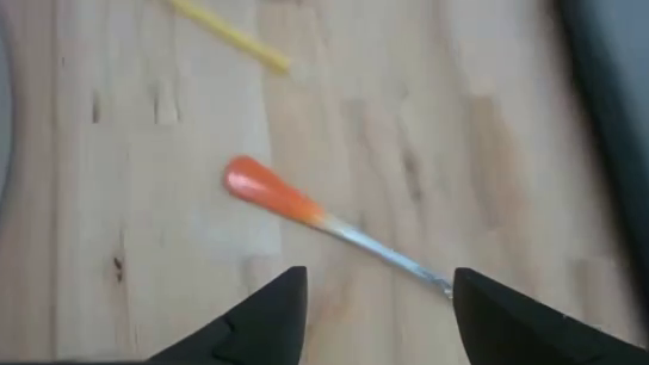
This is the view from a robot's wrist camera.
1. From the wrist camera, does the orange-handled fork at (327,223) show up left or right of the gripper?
left
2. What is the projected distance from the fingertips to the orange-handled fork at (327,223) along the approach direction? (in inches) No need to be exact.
4 inches
